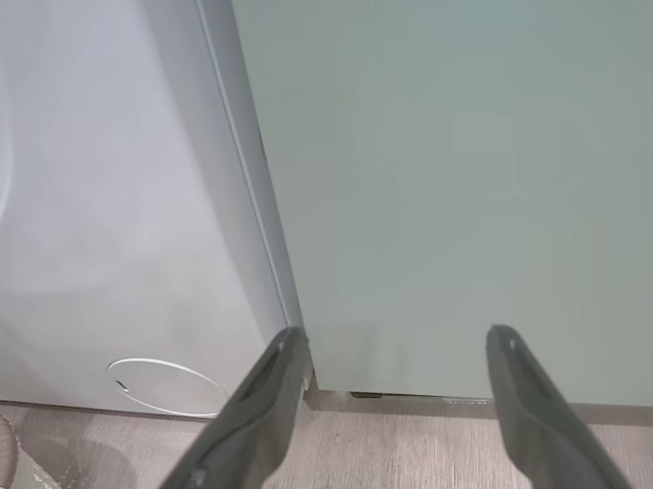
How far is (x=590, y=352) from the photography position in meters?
0.335

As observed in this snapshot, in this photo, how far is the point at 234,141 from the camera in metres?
0.270

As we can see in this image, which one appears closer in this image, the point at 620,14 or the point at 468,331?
the point at 620,14

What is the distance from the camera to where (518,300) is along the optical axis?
1.013ft

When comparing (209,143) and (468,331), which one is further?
(468,331)

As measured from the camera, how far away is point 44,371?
0.468 metres

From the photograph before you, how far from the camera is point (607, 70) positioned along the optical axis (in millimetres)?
201

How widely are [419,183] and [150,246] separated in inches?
7.03

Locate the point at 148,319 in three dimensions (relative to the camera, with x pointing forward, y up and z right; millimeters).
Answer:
(370, -60, -139)

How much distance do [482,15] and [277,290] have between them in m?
0.225

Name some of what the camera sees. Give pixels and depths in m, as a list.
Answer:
- small round hatch (165,388): 0.452 m
- washing machine (82,213): 0.302 m

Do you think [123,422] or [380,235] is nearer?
[380,235]

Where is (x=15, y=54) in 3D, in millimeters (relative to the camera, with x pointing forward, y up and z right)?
(238, 88, -144)

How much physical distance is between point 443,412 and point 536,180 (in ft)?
1.127

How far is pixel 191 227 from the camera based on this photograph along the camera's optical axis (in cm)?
29.3

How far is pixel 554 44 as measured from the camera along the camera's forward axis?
0.655 feet

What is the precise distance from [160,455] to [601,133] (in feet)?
1.711

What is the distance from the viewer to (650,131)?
0.704 feet
